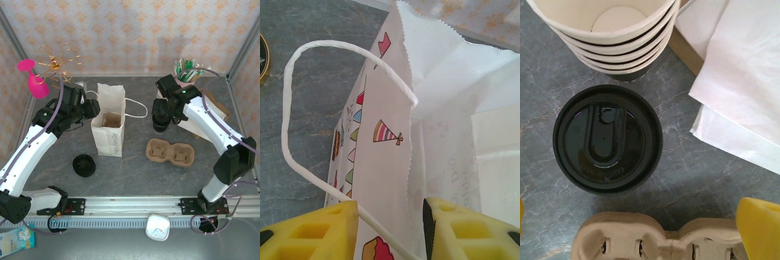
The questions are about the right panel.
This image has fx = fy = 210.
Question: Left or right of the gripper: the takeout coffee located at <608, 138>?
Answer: left

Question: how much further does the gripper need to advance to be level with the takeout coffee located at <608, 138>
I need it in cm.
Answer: 6.8 cm

